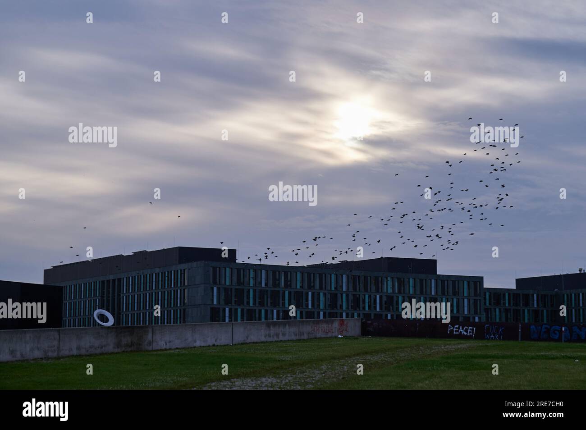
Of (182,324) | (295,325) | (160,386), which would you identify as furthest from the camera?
(295,325)

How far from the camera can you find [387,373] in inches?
1226

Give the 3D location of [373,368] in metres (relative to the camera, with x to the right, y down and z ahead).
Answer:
(3.52, 6.66, 34.06)

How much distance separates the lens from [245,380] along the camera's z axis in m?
28.8

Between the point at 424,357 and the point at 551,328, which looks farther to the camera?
the point at 551,328

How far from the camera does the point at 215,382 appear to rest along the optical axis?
91.4 ft

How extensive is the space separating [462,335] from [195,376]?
158 feet

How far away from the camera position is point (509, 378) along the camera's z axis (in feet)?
96.3

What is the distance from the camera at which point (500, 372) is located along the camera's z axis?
32.2m

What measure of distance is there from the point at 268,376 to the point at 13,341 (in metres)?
14.4

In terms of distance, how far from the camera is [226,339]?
178 ft

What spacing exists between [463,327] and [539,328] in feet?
26.4

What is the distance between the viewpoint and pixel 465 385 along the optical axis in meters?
27.3

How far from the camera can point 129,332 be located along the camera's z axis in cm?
4591

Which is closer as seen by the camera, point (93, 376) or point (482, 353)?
point (93, 376)

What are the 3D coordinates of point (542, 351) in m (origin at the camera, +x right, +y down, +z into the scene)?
(15.16, 8.30, 47.66)

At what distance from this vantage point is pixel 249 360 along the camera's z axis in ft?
126

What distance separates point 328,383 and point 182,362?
11388 millimetres

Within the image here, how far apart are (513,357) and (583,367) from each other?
20.8ft

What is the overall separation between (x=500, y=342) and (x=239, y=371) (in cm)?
3292

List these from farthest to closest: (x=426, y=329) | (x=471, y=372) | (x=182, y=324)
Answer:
(x=426, y=329)
(x=182, y=324)
(x=471, y=372)

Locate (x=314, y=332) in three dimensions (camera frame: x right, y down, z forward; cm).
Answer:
(176, 967, 6425)

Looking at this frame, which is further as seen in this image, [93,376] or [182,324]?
[182,324]
